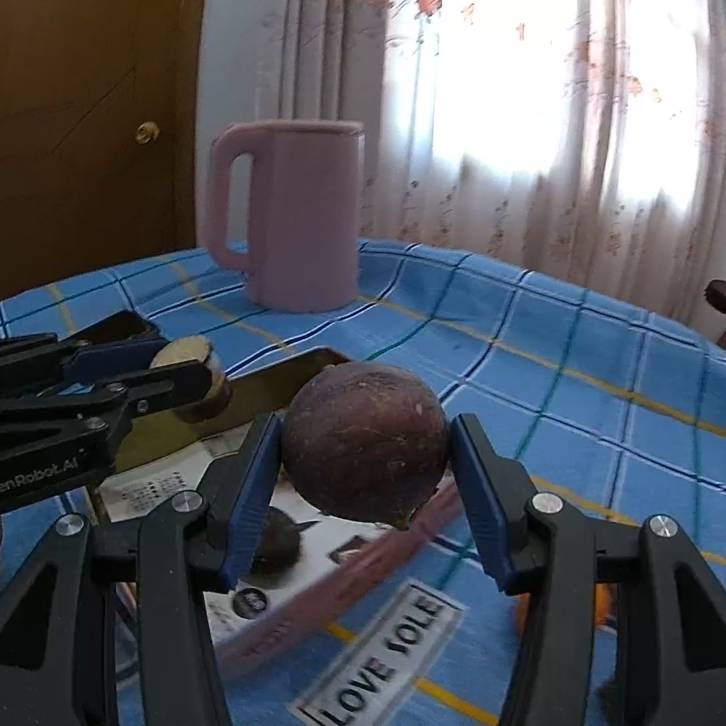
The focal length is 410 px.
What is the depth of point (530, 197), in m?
1.282
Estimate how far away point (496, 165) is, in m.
1.186
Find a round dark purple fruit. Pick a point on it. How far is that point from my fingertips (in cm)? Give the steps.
Where the fingertips would meet: at (366, 429), depth ≈ 12.9 cm
Round dark purple fruit: at (364, 439), depth ≈ 9.8 cm
Ahead = object depth − fingertip depth = 9.8 − 12.9 = -3.1 cm
Right of the fingertips ≈ -0.1 cm
Down from the fingertips ≈ -0.6 cm
Straight-line distance = √(ahead² + right² + down²) = √((-3.1)² + (-0.1)² + (-0.6)²) = 3.2 cm
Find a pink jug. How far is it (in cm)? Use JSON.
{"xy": [300, 260], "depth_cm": 44.7}
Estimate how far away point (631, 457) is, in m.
0.260
